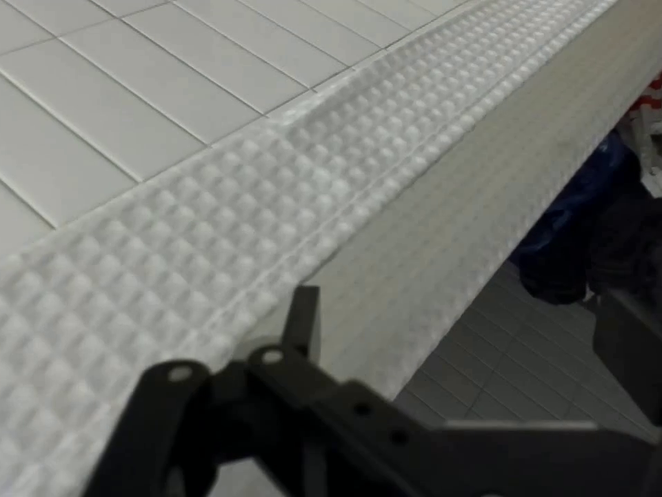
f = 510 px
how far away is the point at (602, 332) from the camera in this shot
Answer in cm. 15.1 cm
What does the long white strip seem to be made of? It seems to be made of waffle-weave fabric, like a towel.
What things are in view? A black gripper, a long strip of white textured fabric, light tiles, and some dark blue, black and red-and-white items at the right.
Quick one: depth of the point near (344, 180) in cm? 18.6 cm
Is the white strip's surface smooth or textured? Textured
